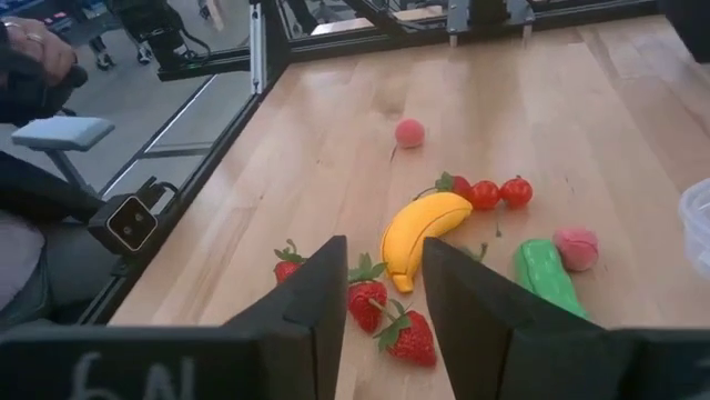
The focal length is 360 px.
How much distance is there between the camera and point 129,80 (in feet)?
11.78

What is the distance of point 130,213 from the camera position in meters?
0.36

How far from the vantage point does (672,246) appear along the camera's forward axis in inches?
10.20

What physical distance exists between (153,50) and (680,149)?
0.83 m

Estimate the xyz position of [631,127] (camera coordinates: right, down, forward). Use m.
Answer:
(0.278, -0.072, 0.357)

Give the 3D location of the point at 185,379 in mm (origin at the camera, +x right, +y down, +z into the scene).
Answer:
(-16, 18, 35)

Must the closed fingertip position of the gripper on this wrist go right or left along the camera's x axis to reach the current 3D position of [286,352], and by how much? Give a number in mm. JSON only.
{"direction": "left", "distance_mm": 18}

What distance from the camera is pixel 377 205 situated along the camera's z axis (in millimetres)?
357

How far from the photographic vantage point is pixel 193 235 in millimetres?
386

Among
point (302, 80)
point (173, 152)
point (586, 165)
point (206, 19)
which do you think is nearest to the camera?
point (586, 165)

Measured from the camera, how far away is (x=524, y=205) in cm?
31.0

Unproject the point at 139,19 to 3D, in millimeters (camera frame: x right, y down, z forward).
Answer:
(-399, -334, 664)

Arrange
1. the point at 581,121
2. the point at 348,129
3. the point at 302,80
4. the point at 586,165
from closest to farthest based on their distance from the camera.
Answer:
the point at 586,165 → the point at 581,121 → the point at 348,129 → the point at 302,80

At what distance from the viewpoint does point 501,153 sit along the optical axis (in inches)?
14.61

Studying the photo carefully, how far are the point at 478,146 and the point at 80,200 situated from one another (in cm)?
84.9

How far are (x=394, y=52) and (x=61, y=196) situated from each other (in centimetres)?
74.8

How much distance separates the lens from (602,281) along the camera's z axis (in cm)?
25.2

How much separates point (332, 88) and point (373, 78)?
66mm

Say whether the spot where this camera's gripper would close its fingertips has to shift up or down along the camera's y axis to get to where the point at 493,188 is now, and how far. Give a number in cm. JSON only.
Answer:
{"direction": "up", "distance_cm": 2.8}

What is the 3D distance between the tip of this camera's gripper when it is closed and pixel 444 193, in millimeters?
210

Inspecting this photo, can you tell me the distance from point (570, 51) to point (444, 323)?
0.54 metres

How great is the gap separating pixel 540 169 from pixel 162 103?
3236 mm

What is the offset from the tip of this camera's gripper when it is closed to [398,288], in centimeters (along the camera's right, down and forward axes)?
(2.4, 5.0, 16.8)

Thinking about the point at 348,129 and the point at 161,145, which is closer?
the point at 348,129

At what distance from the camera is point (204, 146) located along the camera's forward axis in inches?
88.17

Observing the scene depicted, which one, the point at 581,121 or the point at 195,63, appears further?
the point at 195,63

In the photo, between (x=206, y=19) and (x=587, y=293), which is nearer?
(x=587, y=293)
